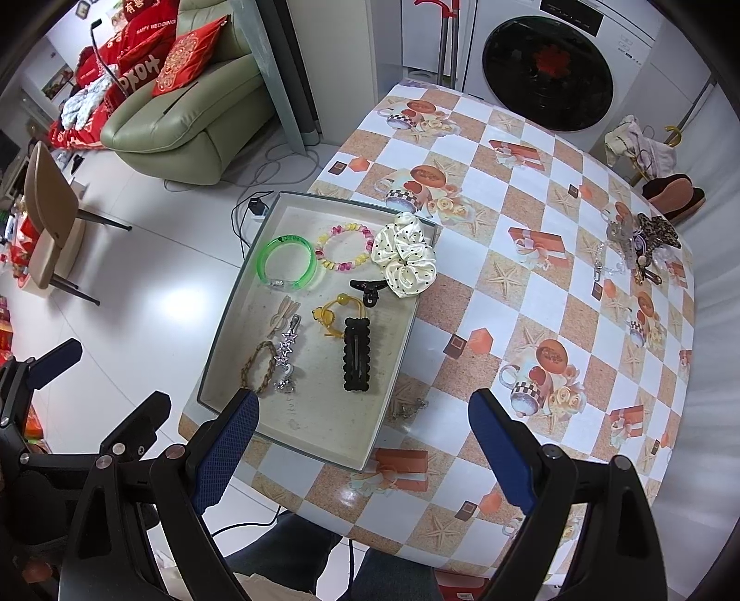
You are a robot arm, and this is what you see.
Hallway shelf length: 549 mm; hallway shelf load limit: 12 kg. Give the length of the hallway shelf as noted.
549 mm
Need the camera-distance difference: the spot at (156, 205) minus the spot at (295, 526). In inches, please.
Around 28.2 inches.
which one is more distant the table at (508, 296) or the spot at (246, 224)
The spot at (246, 224).
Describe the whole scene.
A shallow tray holding bracelets, hair accessories and a scrunchie sits on a table with a checked, patterned cover. Two black gripper arms with blue pads reach in from the bottom of the view. Around the table are a front-loading washing machine, a green armchair with a red cushion, and a chair on a pale tiled floor.
Straight-line distance, the spot at (246, 224) to the table at (508, 296)? In inches, please.
Around 39.8 inches.
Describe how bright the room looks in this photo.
Brightly lit
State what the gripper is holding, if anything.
Nothing; it's empty
